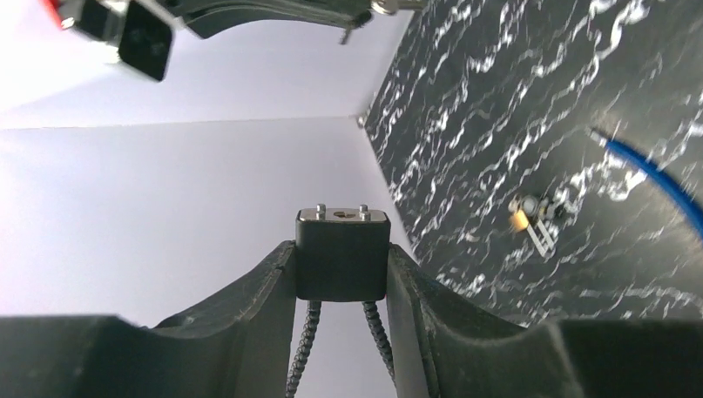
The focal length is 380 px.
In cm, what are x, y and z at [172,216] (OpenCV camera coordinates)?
(-39.4, 3.9, 82.4)

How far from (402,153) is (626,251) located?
527 millimetres

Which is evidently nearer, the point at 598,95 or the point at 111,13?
the point at 111,13

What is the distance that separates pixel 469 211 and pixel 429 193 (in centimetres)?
12.9

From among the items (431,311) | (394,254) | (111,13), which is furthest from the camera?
(111,13)

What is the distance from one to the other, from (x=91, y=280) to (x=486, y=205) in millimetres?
754

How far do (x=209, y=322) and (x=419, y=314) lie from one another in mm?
42

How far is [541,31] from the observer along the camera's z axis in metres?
0.520

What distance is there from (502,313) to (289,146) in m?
0.654

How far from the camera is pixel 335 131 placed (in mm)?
1088

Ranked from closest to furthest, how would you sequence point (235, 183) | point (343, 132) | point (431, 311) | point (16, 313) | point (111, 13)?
point (431, 311) → point (111, 13) → point (16, 313) → point (235, 183) → point (343, 132)

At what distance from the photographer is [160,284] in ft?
2.444

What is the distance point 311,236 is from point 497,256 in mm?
588

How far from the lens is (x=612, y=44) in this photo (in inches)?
17.15

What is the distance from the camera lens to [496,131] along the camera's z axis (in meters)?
0.618

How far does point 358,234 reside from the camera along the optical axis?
0.429ft

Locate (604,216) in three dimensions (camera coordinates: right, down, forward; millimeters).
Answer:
(315, 22, 468)

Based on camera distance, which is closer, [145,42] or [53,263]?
[145,42]

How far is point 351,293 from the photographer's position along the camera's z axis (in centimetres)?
13.3

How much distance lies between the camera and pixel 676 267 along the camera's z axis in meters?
0.402

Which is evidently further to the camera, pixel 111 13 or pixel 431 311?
pixel 111 13

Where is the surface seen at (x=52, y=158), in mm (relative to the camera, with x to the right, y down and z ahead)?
(-659, -88, 815)

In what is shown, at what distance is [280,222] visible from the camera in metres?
0.889
